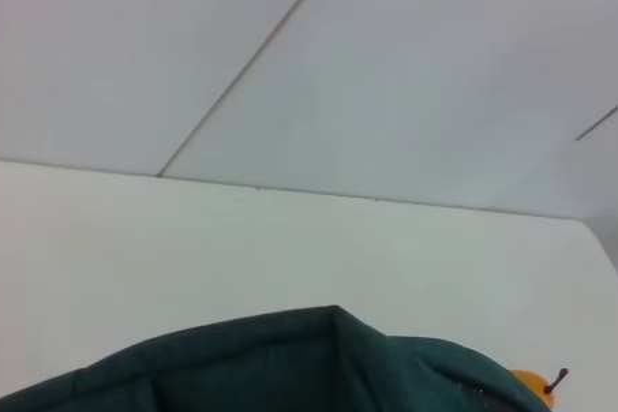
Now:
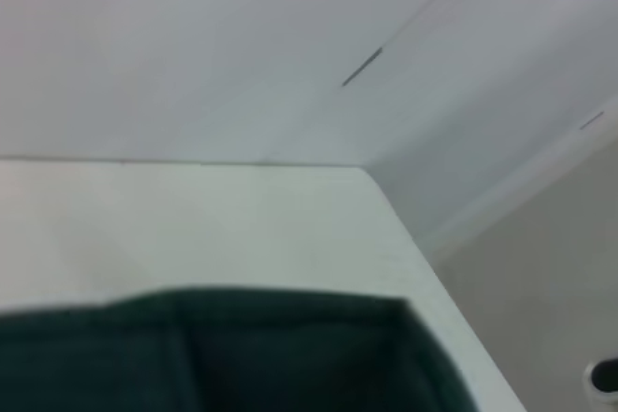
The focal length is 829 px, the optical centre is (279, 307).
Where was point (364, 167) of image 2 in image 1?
[586, 220]
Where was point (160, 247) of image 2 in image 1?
[401, 272]
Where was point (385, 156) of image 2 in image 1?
[607, 211]
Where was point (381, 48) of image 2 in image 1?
[617, 107]
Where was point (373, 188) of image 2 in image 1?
[593, 241]
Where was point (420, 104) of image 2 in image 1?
out of view
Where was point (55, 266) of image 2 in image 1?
[321, 278]
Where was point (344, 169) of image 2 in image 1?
[566, 221]
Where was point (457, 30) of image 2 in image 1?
out of view
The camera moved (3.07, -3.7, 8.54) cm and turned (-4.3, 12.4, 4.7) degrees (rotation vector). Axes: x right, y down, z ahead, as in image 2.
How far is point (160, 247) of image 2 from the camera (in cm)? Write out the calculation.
Same point in image 1: (401, 272)
Lens distortion: small
Without the rotation = (401, 272) rotated by (4.3, -12.4, -4.7) degrees = (215, 207)
Shift in x = 215 − 160 = 55 px
Pixels from centre = 215 − 279 = -64 px
Depth = (focal length × move right − pixels from centre × move ahead) / shift = (829 × 3.07 − (-64) × 8.54) / 55 = (2545.03 − (-546.56)) / 55 = 3091.59 / 55 = 56.2 cm
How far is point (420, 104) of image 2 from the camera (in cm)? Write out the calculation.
Same point in image 1: out of view, so can't triangulate
Depth ≈ 78.8 cm
